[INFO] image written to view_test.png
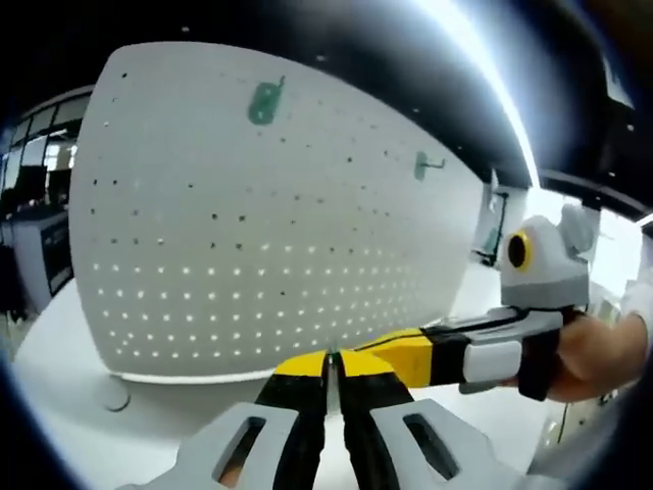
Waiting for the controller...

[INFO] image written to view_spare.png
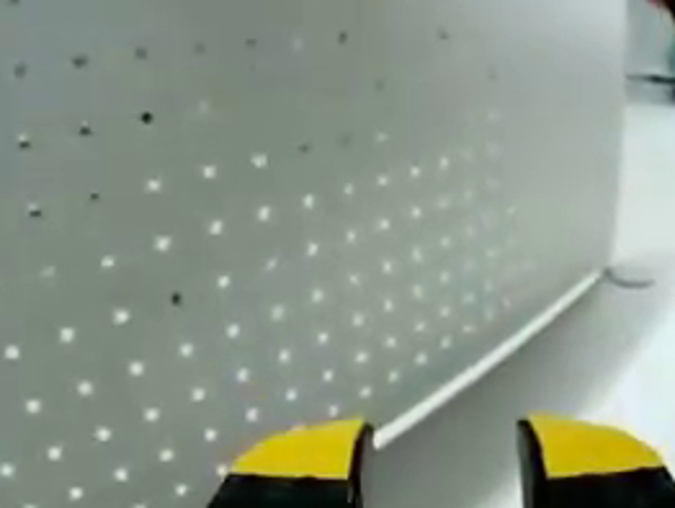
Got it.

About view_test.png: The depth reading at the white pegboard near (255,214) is 19 cm.
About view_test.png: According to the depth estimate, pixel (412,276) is 35 cm from the camera.
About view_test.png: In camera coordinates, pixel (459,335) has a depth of 10 cm.
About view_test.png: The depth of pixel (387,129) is 24 cm.
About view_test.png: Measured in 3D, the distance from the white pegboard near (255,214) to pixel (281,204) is 3 cm.
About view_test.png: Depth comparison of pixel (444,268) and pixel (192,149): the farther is pixel (444,268).
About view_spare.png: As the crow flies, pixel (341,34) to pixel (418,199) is 11 cm.
